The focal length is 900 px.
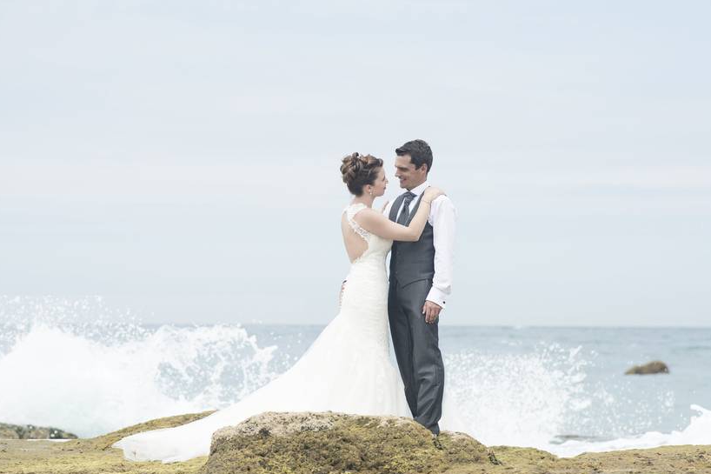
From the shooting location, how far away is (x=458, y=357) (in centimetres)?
4059

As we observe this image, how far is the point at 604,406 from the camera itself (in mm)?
23902

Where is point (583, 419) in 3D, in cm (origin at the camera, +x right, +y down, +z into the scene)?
(535, 428, 2120)

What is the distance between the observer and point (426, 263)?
7403mm

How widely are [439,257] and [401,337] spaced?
796mm

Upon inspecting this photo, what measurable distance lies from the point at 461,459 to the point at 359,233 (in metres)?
2.12

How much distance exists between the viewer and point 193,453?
7.86 metres

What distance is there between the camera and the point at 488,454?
21.9 feet

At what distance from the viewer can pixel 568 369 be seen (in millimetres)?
38433

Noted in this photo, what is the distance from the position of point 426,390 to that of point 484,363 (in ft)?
101

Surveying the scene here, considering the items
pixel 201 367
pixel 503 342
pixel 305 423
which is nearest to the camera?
pixel 305 423

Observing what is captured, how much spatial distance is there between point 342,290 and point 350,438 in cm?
186

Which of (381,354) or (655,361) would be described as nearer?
(381,354)

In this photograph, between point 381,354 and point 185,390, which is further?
point 185,390

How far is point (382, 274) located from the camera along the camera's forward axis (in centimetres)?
763

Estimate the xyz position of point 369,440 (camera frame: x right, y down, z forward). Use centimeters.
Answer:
(10, 141, 627)

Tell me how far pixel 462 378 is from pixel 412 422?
1489 centimetres

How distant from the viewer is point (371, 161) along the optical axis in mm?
7622

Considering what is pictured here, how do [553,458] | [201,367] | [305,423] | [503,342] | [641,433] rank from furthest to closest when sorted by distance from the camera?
1. [503,342]
2. [201,367]
3. [641,433]
4. [553,458]
5. [305,423]

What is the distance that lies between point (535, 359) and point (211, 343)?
27.0 meters

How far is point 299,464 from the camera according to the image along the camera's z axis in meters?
6.18

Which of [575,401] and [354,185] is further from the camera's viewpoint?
[575,401]

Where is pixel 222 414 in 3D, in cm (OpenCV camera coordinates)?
(-121, 160, 823)
